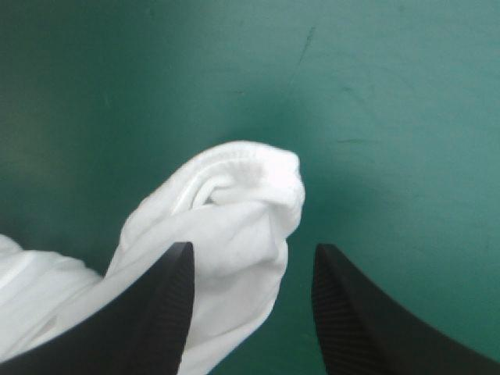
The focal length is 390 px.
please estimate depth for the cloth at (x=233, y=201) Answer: 137 mm
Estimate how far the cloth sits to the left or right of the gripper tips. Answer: left 7 mm
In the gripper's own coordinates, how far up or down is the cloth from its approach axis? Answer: up 14 mm
